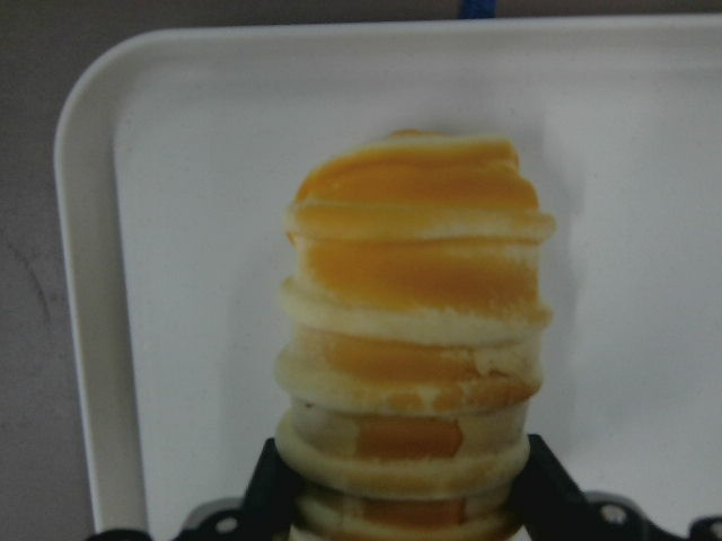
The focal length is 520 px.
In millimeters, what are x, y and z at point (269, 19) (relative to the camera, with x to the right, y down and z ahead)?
(-26, -68, 142)

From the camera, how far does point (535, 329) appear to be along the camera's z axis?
115 mm

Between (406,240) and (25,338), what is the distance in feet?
0.428

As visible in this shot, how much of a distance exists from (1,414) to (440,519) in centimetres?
14.4

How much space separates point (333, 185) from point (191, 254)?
60 mm

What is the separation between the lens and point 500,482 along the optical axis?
116 mm

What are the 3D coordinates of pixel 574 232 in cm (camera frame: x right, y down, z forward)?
(5.9, -1.1, 14.6)

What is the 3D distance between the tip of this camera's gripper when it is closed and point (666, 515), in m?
0.084

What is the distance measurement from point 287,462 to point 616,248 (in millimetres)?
105

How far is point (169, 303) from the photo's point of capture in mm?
155

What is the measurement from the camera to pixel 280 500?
0.120 metres

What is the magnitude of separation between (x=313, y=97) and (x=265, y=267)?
4.9 cm

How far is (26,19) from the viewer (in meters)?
0.145

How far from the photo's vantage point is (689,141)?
141 millimetres

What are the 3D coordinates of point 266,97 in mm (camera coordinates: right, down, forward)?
(-26, -47, 143)

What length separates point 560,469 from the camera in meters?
0.128

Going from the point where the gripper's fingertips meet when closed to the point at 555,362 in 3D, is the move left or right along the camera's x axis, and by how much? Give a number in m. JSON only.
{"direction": "right", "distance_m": 0.044}

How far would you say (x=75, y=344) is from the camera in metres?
0.146

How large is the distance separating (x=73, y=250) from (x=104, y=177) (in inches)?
0.87

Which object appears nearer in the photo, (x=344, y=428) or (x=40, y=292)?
(x=344, y=428)

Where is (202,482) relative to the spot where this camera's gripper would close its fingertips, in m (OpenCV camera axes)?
(-0.062, 0.009, 0.005)

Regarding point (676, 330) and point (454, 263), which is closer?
point (454, 263)

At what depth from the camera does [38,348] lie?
0.163m
